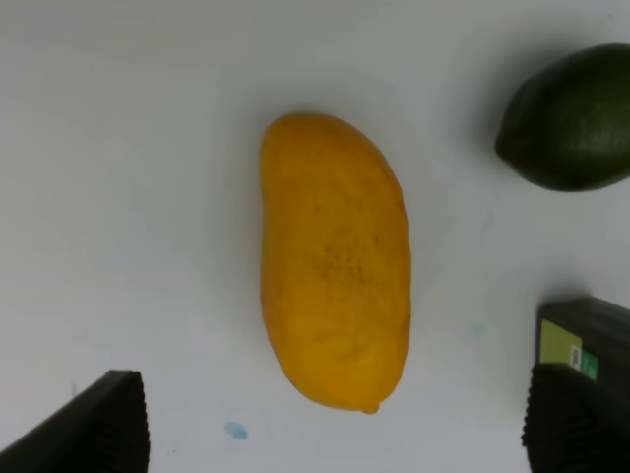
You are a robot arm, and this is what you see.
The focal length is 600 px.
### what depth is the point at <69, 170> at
That's 25.1 cm.

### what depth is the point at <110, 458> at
That's 9.8 cm.

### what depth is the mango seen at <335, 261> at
That's 22.3 cm.

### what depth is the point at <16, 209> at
That's 25.0 cm.

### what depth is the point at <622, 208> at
That's 29.5 cm.

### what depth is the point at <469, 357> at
That's 29.3 cm.

